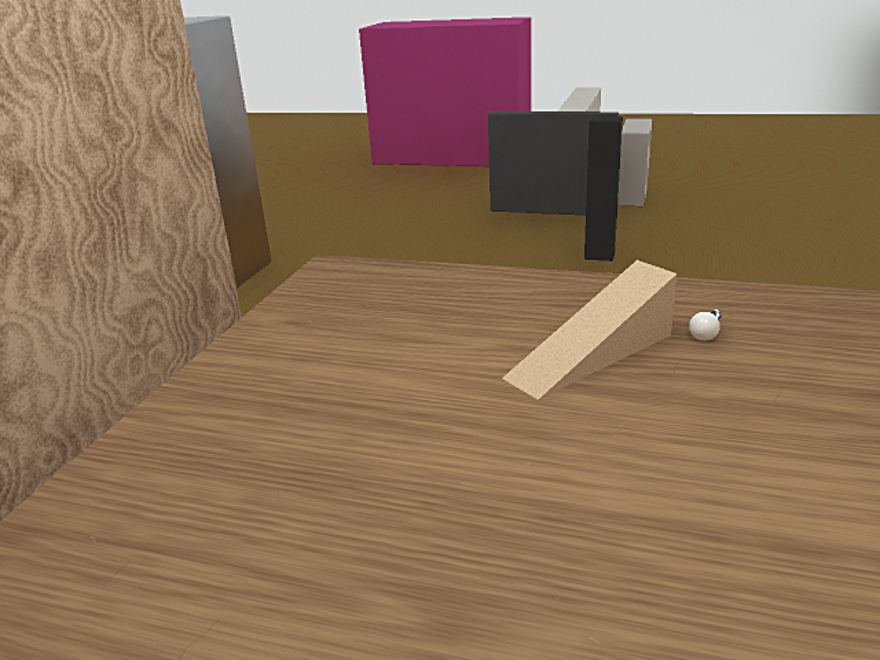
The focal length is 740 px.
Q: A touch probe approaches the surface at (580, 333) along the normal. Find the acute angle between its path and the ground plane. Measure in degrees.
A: 70
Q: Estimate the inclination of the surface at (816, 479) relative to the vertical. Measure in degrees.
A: 90
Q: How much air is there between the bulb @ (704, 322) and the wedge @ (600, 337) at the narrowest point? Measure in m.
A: 0.016
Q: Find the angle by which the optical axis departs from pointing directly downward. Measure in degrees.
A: 63
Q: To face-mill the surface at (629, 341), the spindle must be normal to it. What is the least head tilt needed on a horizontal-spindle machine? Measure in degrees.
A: 0
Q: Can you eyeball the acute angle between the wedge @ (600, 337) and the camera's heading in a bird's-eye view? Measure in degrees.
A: 55
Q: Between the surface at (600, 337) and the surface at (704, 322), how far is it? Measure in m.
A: 0.108
